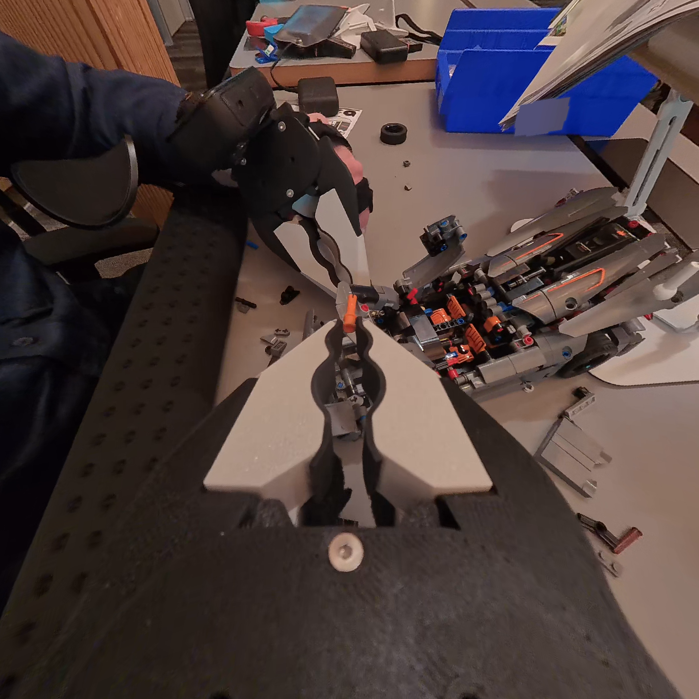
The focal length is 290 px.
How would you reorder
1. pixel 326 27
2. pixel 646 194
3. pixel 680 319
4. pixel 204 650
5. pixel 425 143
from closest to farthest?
pixel 204 650
pixel 680 319
pixel 646 194
pixel 425 143
pixel 326 27

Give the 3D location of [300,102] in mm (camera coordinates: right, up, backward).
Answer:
(-86, 430, -511)

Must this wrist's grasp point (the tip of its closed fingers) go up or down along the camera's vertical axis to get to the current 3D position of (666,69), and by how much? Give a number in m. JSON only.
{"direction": "up", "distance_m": 0.190}

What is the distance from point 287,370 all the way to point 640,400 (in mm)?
307

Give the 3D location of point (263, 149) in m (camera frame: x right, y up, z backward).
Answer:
(-0.066, 0.152, -0.223)

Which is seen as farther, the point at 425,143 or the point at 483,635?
the point at 425,143

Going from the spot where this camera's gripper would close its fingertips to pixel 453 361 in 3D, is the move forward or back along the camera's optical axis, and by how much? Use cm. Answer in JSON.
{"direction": "forward", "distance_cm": 7.4}

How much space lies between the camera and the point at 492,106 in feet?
1.484

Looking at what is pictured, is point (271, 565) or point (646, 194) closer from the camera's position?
point (271, 565)

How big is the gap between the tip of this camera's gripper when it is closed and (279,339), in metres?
0.153

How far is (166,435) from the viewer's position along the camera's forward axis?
220 mm

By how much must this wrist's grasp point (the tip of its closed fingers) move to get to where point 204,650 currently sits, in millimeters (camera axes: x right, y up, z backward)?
(-20, -55, 113)

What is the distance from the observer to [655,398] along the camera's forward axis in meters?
0.248

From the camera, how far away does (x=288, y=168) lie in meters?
0.225

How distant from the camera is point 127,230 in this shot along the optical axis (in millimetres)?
504

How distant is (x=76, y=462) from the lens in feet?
0.695

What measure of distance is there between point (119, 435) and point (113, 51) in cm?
62.8

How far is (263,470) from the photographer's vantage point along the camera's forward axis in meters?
0.067

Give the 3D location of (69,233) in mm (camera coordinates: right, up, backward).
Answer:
(-482, 200, -506)

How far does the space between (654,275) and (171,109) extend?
43.7 centimetres

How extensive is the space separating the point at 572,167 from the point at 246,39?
74.0 cm

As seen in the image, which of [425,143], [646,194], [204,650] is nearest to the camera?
[204,650]

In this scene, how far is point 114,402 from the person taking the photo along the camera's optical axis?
0.770ft

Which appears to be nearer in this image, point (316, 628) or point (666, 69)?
point (316, 628)

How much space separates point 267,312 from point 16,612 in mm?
257

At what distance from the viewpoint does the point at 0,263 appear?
260mm

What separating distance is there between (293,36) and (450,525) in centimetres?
85.0
